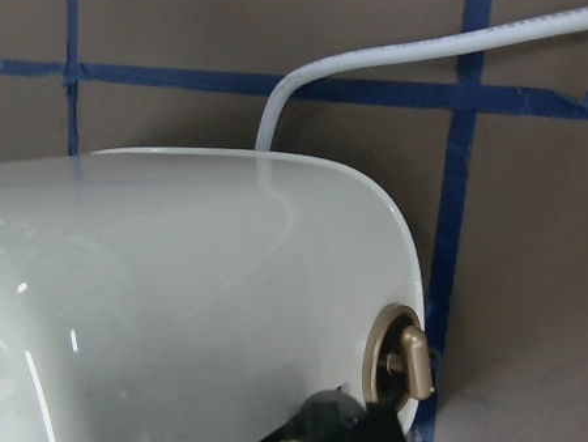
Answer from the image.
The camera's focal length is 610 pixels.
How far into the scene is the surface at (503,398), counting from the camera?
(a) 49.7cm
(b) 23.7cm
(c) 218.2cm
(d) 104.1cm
b
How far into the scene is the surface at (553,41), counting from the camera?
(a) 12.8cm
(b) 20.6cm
b
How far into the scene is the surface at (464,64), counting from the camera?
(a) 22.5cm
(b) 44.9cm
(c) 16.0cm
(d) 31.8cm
a
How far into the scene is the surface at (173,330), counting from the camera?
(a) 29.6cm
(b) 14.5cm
b
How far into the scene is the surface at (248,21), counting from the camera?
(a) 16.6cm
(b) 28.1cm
b
